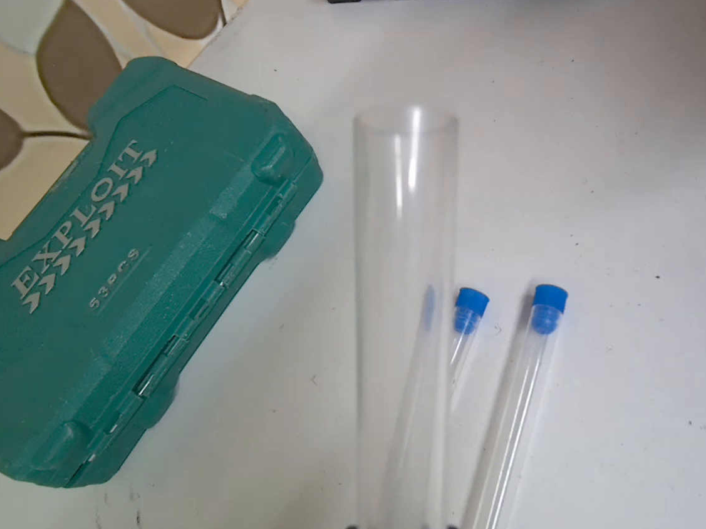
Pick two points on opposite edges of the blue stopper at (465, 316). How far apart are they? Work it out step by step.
Actual size ≈ 2.3 cm
Opposite edges: (459, 333), (476, 289)
Size in pixels = √((476 - 459)² + (333 - 289)²) = 47 px
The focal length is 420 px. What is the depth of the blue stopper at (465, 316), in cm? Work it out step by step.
Depth = focal length · actual size / size in pixels = 420 · 2.3 / 47 = 20.6 cm
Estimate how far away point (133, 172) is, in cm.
26.5
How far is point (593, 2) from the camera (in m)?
0.279
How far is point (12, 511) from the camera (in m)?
0.265
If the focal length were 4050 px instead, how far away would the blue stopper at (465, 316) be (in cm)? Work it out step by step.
Depth = focal length · actual size / size in pixels = 4050 · 2.3 / 47 = 198.2 cm
